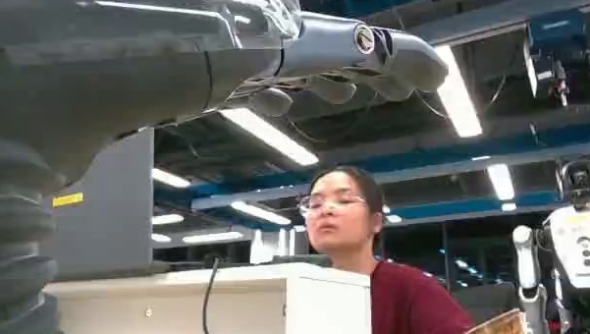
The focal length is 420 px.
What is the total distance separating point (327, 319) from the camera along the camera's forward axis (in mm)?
538

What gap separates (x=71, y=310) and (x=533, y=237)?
197.4 cm

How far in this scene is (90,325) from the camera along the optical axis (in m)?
0.936

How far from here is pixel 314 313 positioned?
0.518 meters

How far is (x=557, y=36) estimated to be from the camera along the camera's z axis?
80.65 inches

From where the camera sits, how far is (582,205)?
6.171 ft

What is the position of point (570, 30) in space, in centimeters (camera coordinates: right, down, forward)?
(141.5, -70.2, 203.3)

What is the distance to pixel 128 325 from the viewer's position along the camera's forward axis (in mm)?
887

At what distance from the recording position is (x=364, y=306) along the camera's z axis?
2.025 feet

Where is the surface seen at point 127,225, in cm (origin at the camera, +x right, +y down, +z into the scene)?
(-24.2, 8.6, 63.6)

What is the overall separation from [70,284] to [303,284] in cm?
42.7

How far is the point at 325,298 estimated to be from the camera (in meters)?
0.538

